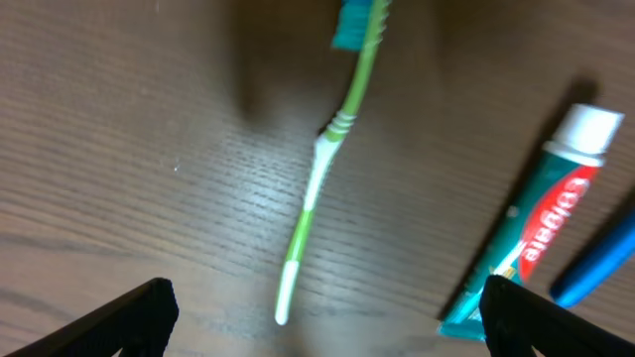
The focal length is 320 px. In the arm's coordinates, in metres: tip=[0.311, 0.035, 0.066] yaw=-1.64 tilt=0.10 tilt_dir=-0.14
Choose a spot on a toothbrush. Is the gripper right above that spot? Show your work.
Toothbrush: at (353, 34)
Where the gripper would land: (318, 193)
Error right in the image ≈ 0.014 m
Error up in the image ≈ 0.074 m
Image right, in the arm's axes = (cos(yaw), sin(yaw)) = (cos(-1.64), sin(-1.64)) = (-0.069, -0.998)
Image up, in the arm's axes = (-sin(yaw), cos(yaw)) = (0.998, -0.069)
Move = error right × image right + error up × image up = 0.014 × (-0.069, -0.998) + 0.074 × (0.998, -0.069) = (0.073, -0.019) m
Target = tip + move = (0.311, 0.035) + (0.073, -0.019) = (0.384, 0.016) m
Distance to move = √(0.073² + (-0.019)²) = 0.075 m
Lined up (within 0.02 m)? 0.075 ≥ 0.02, so no
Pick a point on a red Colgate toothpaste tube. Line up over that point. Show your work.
Red Colgate toothpaste tube: at (571, 162)
Where the gripper would land: (318, 193)
Error right in the image ≈ 0.112 m
Error up in the image ≈ 0.023 m
Image right, in the arm's axes = (cos(yaw), sin(yaw)) = (cos(-1.64), sin(-1.64)) = (-0.069, -0.998)
Image up, in the arm's axes = (-sin(yaw), cos(yaw)) = (0.998, -0.069)
Move = error right × image right + error up × image up = 0.112 × (-0.069, -0.998) + 0.023 × (0.998, -0.069) = (0.015, -0.113) m
Target = tip + move = (0.311, 0.035) + (0.015, -0.113) = (0.326, -0.078) m
Distance to move = √(0.015² + (-0.113)²) = 0.114 m
Lined up already (within 0.02 m)? 0.114 ≥ 0.02, so no
